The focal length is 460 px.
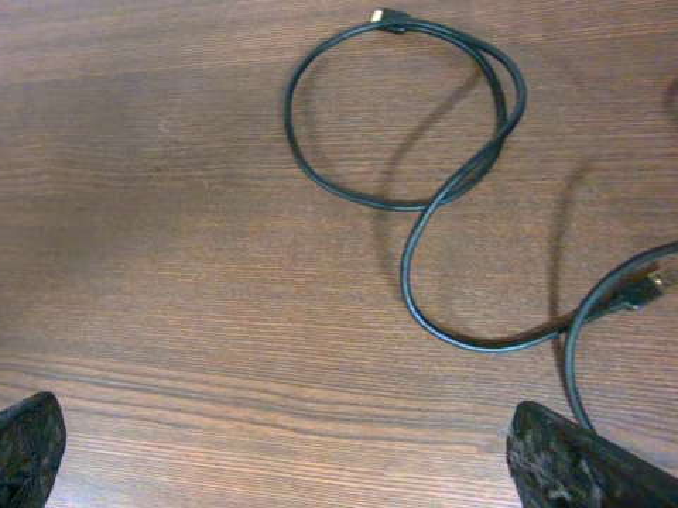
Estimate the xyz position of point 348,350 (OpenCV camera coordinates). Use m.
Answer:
(0.005, 0.063, 0.301)

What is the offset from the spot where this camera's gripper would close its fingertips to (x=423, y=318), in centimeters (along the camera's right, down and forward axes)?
(6.2, 0.5, 20.0)

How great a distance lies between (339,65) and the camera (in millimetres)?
351

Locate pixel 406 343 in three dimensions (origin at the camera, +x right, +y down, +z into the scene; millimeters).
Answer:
(42, 57, 299)

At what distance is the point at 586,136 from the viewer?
12.63 inches

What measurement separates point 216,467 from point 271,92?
0.895 feet

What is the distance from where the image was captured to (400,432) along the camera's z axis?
0.287 meters

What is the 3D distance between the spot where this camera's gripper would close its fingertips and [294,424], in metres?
0.213

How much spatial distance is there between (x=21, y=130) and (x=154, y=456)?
295mm

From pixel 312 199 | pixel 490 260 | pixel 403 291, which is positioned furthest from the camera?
pixel 312 199

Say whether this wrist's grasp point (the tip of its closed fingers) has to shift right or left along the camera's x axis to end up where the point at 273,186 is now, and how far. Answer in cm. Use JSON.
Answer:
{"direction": "left", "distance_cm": 3.8}

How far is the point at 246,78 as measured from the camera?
356mm

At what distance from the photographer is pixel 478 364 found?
29.3 cm

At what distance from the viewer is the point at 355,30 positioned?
350 millimetres

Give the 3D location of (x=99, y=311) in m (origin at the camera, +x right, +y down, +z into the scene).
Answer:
(-0.178, 0.043, 0.323)

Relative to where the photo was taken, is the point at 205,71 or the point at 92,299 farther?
the point at 205,71

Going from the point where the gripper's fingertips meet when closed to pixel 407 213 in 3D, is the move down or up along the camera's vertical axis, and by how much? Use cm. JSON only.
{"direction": "up", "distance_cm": 6.2}

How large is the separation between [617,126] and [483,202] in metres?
0.100

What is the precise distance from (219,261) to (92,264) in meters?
0.103

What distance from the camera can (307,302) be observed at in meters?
0.311

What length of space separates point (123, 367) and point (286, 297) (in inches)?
5.01

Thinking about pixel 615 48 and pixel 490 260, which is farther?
pixel 615 48

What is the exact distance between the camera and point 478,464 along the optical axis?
0.918 feet

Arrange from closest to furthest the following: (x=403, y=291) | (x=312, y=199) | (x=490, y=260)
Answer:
(x=403, y=291)
(x=490, y=260)
(x=312, y=199)

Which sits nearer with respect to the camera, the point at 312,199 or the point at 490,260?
the point at 490,260

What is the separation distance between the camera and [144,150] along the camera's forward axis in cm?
35.0

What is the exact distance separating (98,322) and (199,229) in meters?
0.102
